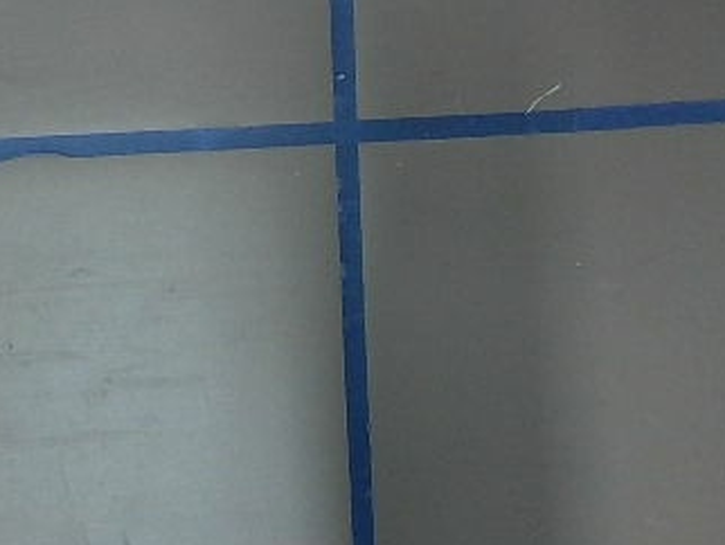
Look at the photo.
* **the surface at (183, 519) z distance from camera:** 466 mm
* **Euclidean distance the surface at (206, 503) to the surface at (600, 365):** 184 mm
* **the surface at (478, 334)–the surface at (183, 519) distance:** 155 mm
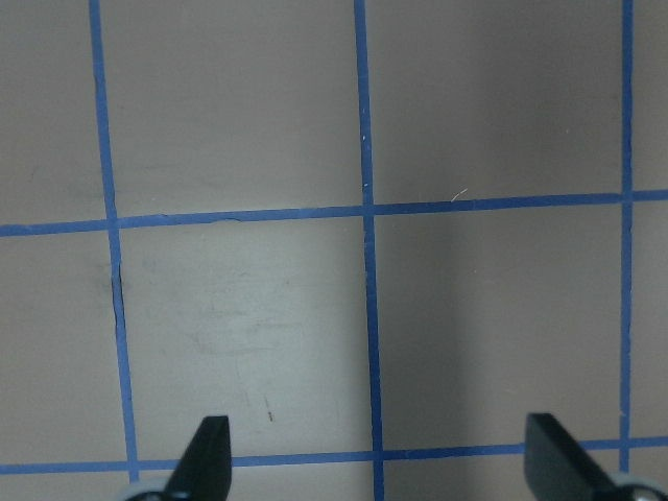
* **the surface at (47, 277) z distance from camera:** 458 mm
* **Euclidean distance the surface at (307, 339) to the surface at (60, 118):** 308 mm
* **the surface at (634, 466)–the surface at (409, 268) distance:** 295 mm
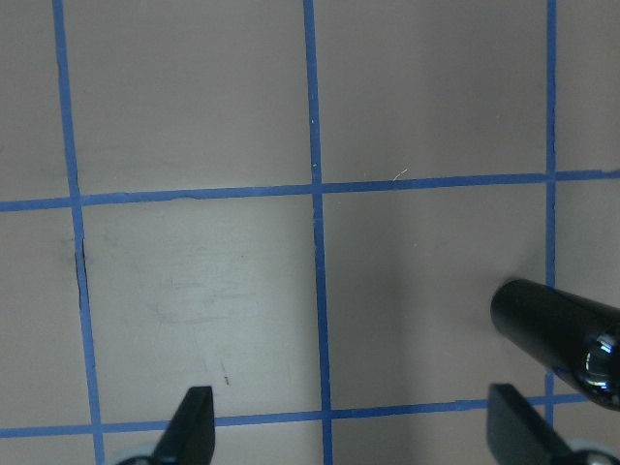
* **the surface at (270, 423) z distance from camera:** 473 mm
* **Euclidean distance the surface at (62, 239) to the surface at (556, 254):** 505 mm
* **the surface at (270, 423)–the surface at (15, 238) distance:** 321 mm
